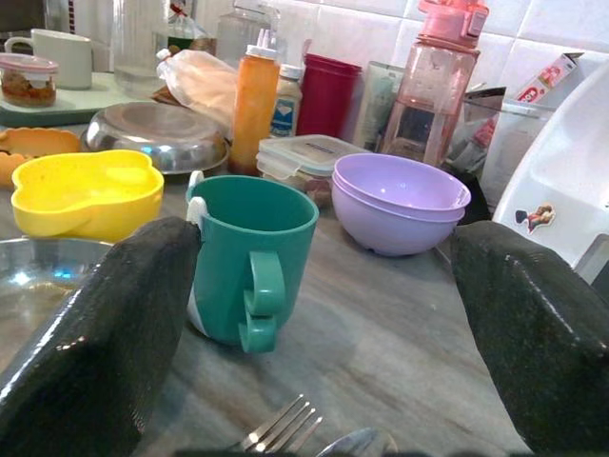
Along the camera's viewing axis, point (557, 170) is 33.2cm out.
Along the camera's viewing axis, point (544, 52) is 50.5cm out.
Along the camera's viewing axis, point (503, 54) is 53.3cm out.
Along the camera's viewing axis, point (127, 283) is 6.3cm out.
Along the camera's viewing axis, point (414, 211) is 33.0cm out.
